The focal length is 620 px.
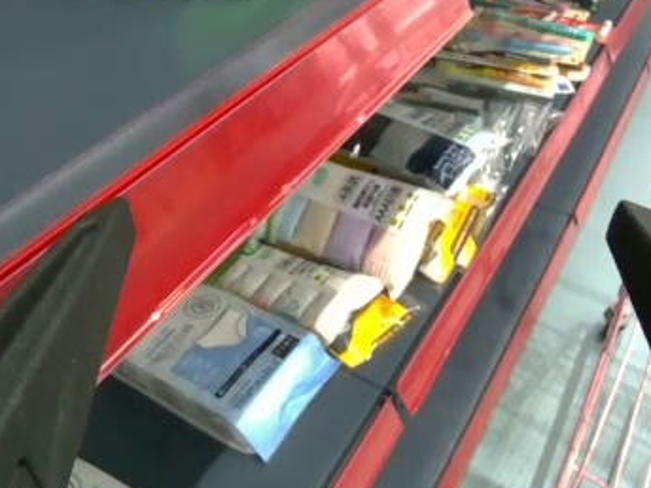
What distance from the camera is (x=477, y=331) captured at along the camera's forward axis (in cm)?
116.5

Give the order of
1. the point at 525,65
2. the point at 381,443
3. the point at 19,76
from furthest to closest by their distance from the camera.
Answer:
the point at 525,65 → the point at 381,443 → the point at 19,76

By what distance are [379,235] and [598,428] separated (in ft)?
2.347

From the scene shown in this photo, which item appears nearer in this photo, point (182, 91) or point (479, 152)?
point (182, 91)

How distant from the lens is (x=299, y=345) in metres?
0.613

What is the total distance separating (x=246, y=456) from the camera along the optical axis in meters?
0.572

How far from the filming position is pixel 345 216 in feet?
2.373

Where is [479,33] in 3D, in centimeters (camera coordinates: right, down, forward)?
(28.0, -38.3, 113.5)

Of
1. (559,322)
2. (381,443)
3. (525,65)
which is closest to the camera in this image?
(381,443)

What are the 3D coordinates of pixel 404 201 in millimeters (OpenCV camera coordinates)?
(89, -48, 712)

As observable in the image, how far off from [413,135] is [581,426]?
2.016 ft

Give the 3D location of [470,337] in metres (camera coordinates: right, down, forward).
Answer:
(0.267, 0.173, 1.154)

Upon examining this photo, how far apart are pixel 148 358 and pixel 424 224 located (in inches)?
12.92

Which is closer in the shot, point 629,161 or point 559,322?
point 559,322

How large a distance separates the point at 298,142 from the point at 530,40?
3.294 ft

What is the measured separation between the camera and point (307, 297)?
2.158 feet

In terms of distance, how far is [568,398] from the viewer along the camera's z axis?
1223 mm

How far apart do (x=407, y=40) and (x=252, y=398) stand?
376mm

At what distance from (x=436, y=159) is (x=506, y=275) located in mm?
607

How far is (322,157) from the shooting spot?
242 millimetres

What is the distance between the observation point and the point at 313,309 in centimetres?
64.6

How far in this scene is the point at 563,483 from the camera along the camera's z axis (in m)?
0.987

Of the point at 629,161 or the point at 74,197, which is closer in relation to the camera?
the point at 74,197
